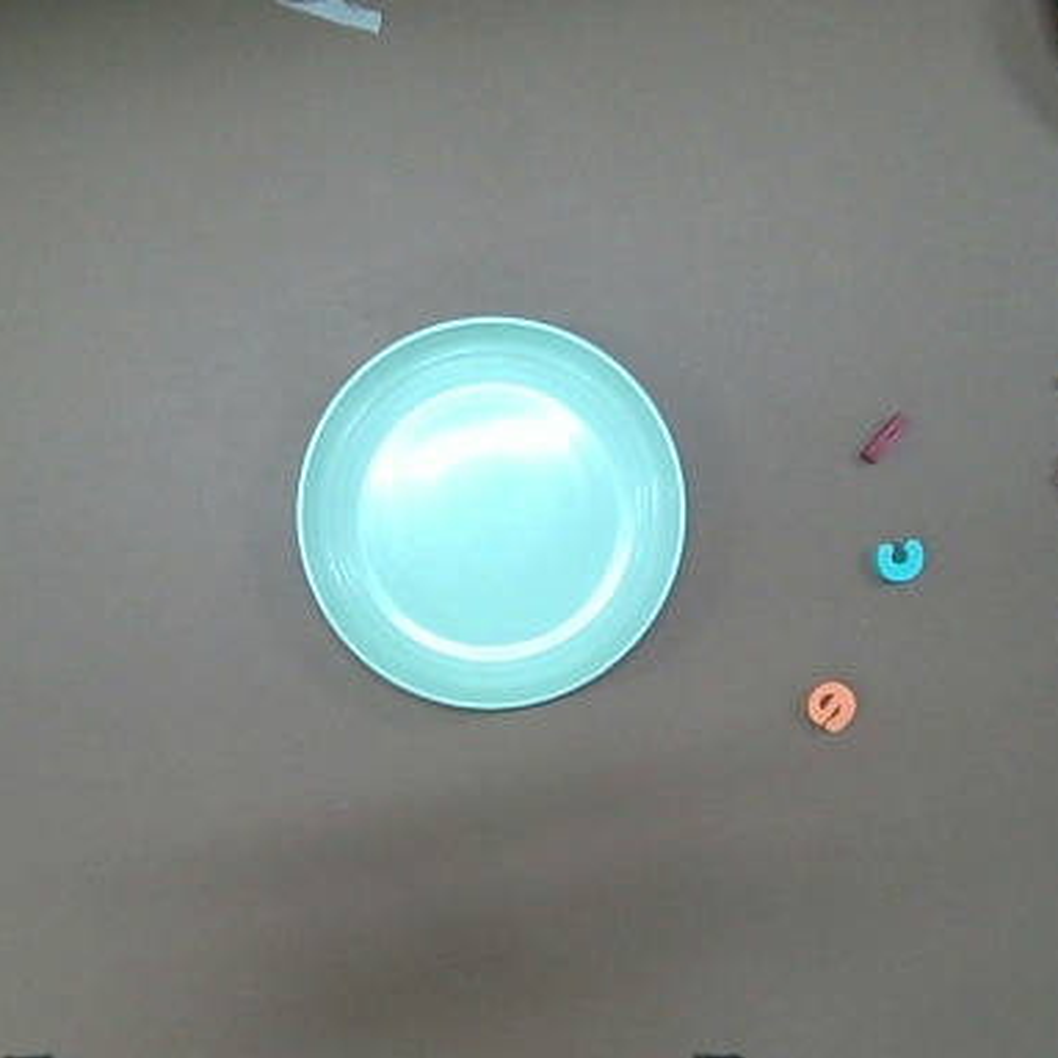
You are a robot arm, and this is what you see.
Q: Give your best guess for how wide the green plate is.
a. 97 millimeters
b. 197 millimeters
c. 48 millimeters
d. 23 millimeters
A: b
